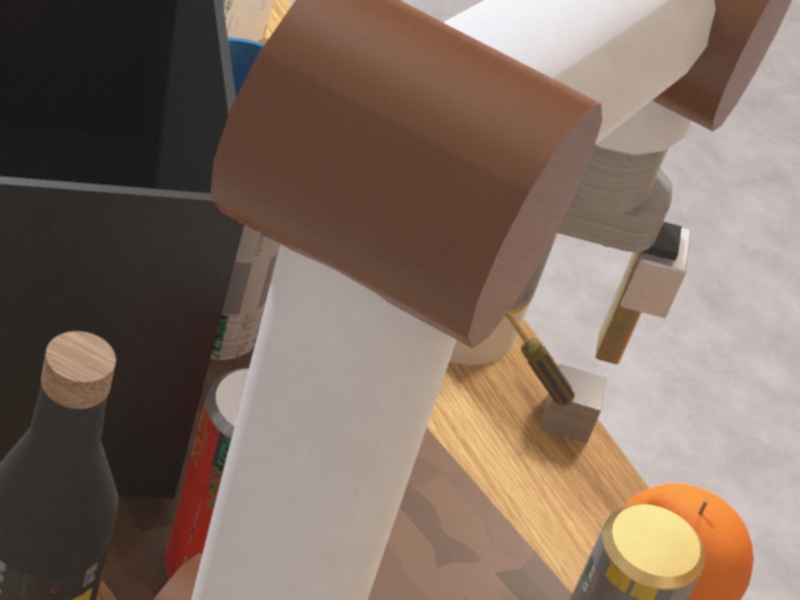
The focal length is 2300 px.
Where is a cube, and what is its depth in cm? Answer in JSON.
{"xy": [580, 410], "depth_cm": 134.1}
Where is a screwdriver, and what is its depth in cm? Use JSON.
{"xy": [544, 367], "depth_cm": 122.8}
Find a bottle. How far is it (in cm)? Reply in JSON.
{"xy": [60, 480], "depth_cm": 102.1}
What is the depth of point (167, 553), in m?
1.209
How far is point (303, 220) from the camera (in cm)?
74.1
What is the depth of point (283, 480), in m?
0.839
